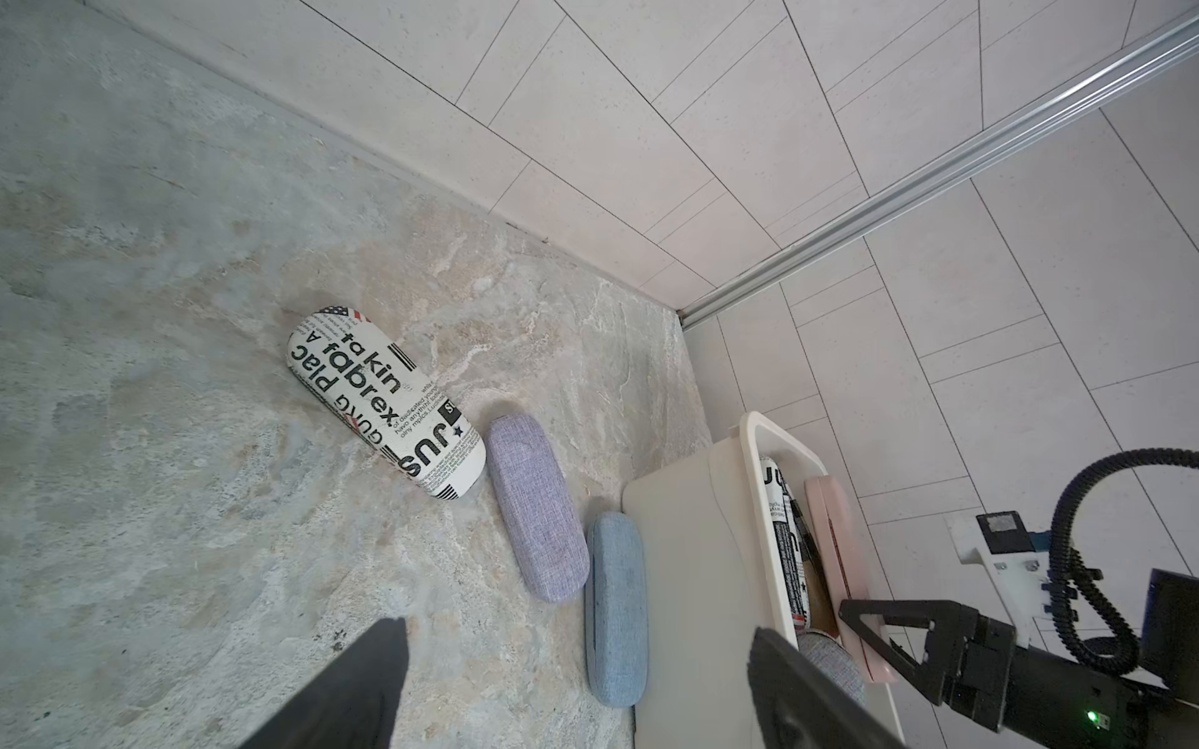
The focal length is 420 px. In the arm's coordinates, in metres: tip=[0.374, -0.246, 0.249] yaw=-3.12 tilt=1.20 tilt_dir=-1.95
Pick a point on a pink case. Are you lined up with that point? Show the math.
Pink case: at (847, 573)
Spot straight below the gripper: (287, 658)
Error right in the image ≈ 0.423 m
Error up in the image ≈ 0.072 m
Image right, in the arm's axes = (cos(yaw), sin(yaw)) = (cos(-3.12), sin(-3.12)) = (-1.000, -0.022)
Image up, in the arm's axes = (-sin(yaw), cos(yaw)) = (0.022, -1.000)
Move = error right × image right + error up × image up = 0.423 × (-1.000, -0.022) + 0.072 × (0.022, -1.000) = (-0.421, -0.081) m
Target = tip + move = (0.374, -0.246) + (-0.421, -0.081) = (-0.047, -0.327) m
Length of the move = √((-0.421)² + (-0.081)²) = 0.429 m
Lined up (within 0.02 m)? 0.429 ≥ 0.02, so no
